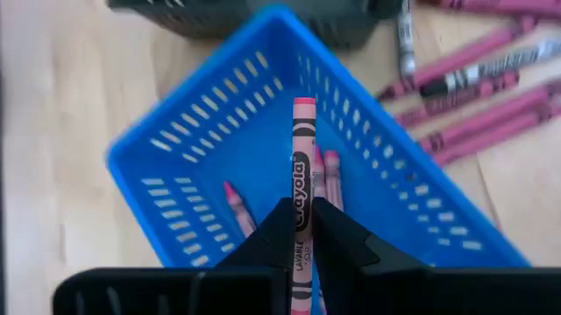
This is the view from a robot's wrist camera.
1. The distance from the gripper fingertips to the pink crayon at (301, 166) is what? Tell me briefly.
The pink crayon at (301, 166) sits 1.8 centimeters from the gripper's fingertips.
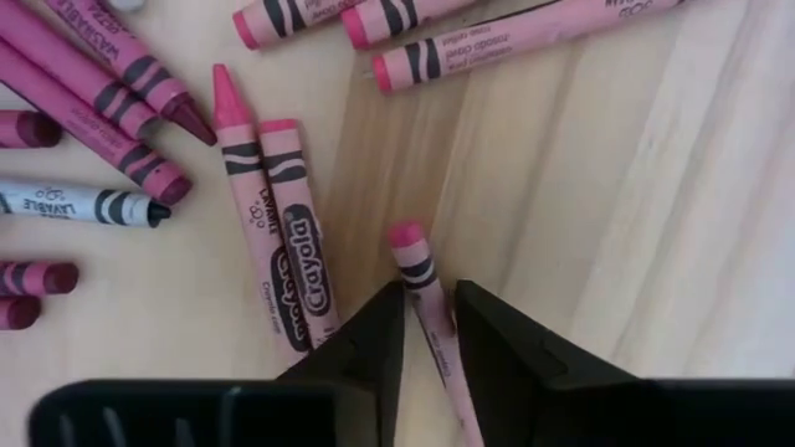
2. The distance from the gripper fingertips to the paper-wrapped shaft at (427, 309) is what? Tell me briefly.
The paper-wrapped shaft at (427, 309) sits 0.6 centimeters from the gripper's fingertips.
